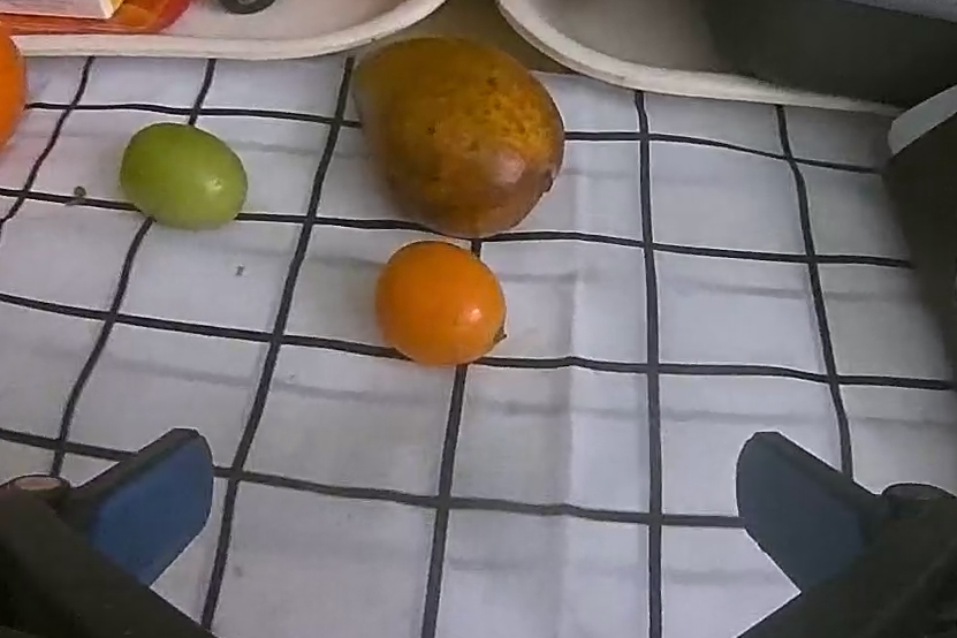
Input: How far does the mango at 465,139 lie from the point of view of this shot (centimetres)?
Output: 21.5
Input: How far does the small orange at 440,305 lie from the point of view of this shot (centimetres)?
Output: 19.6
Input: Can you estimate how wide the small orange at 440,305 actually is (centimetres)?
Output: 3.0
Input: Determine the physical width of the mango at 465,139. In centimetres, please.
Output: 5.0
